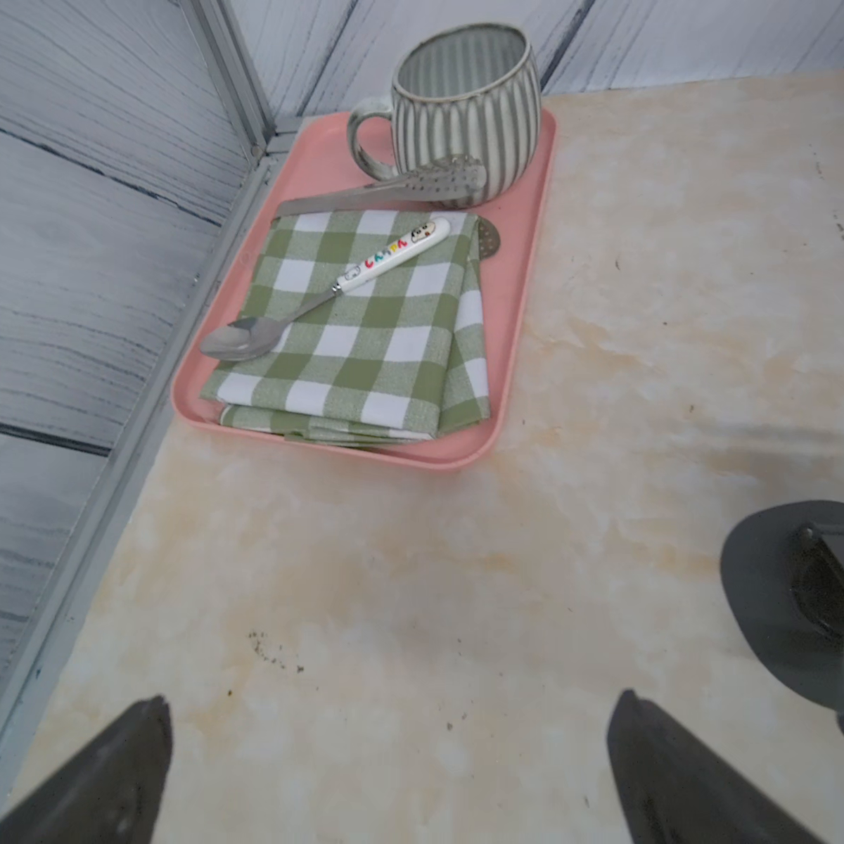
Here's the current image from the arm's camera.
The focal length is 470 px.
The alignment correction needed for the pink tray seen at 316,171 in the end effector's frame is 5.2 centimeters left and 10.4 centimeters up.
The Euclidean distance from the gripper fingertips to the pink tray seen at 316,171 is 42.1 centimeters.
